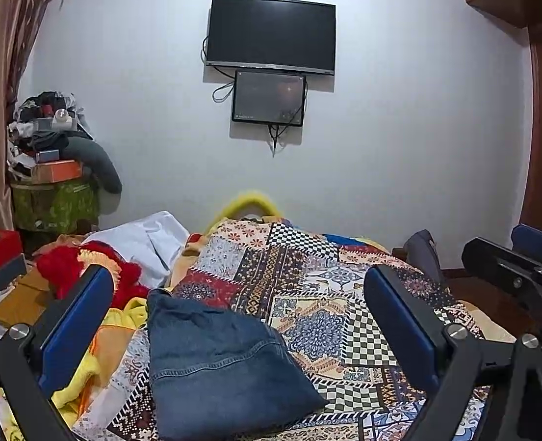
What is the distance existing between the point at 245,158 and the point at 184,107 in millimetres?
479

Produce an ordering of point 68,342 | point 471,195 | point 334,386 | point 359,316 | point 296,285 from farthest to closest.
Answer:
point 471,195
point 296,285
point 359,316
point 334,386
point 68,342

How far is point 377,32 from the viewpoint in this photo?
60.03 inches

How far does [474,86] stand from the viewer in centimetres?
161.8

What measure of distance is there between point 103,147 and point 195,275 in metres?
1.405

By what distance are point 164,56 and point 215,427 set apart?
1.850 meters

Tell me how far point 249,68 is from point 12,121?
5.491 ft

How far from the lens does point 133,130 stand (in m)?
1.682

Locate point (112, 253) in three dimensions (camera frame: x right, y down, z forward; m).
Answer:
(-0.433, 0.101, 0.749)

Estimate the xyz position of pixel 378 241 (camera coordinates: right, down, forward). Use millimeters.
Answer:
(720, 155, 1925)

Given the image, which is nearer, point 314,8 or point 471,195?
point 314,8

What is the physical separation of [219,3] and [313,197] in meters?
1.309

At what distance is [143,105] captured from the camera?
163.8 cm

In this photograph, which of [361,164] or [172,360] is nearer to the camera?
[172,360]

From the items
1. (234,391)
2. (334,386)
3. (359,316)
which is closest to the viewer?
(234,391)

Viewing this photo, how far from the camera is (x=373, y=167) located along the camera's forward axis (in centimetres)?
177.8

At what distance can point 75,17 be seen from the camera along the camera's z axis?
141.4cm

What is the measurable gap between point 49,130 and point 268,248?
1.431 meters

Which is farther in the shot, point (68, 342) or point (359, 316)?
point (359, 316)

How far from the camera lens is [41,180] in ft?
3.955

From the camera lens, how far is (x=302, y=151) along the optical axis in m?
1.747

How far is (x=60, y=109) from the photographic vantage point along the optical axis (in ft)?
4.571

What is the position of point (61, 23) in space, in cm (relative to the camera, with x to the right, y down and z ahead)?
(-148.9, -136.9, 141.6)
